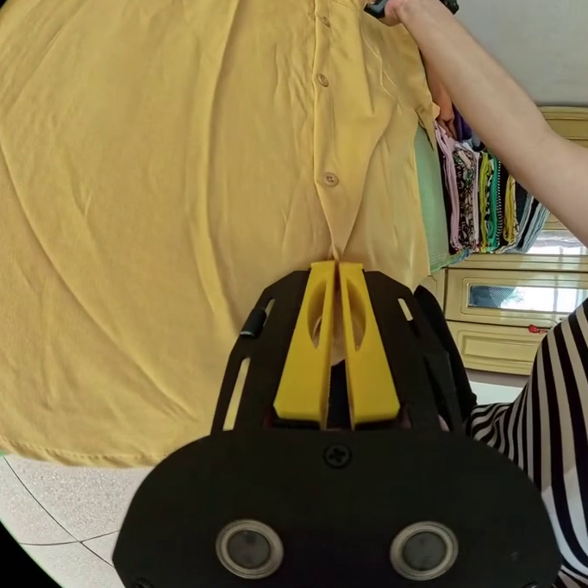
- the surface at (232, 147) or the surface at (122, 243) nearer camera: surface at (122, 243)
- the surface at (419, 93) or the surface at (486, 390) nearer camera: surface at (419, 93)
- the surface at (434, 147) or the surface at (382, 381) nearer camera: surface at (382, 381)
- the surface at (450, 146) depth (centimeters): 65.1
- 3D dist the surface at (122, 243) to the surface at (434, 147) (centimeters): 83.9
